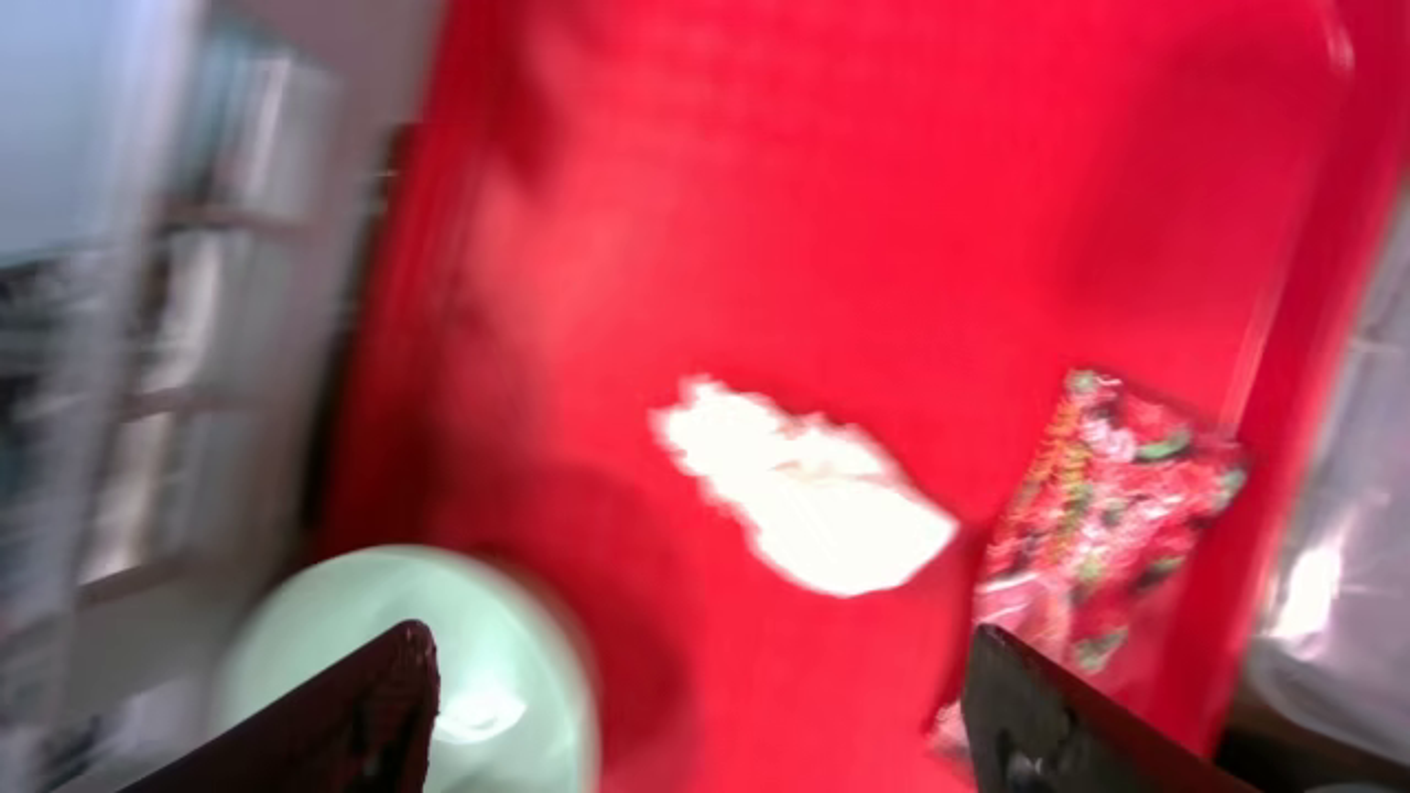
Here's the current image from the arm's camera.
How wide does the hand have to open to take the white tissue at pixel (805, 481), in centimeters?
Looks like 5 centimeters.
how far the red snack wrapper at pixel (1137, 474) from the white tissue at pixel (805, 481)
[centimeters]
My estimate is 11 centimeters.
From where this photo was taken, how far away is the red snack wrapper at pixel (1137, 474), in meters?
Close to 0.23 meters.
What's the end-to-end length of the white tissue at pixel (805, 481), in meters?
It comes to about 0.09 meters.
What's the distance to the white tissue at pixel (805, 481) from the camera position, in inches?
About 9 inches from the camera.
